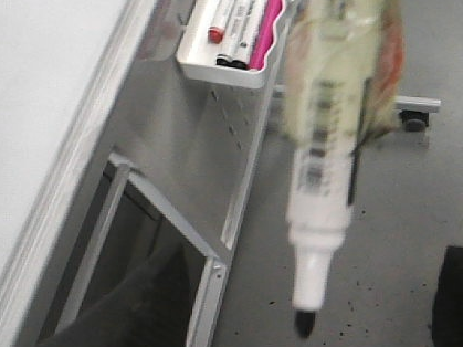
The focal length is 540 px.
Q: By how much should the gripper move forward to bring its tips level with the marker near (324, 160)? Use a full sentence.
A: To be level with the marker near (324, 160), the gripper must still advance 1 cm.
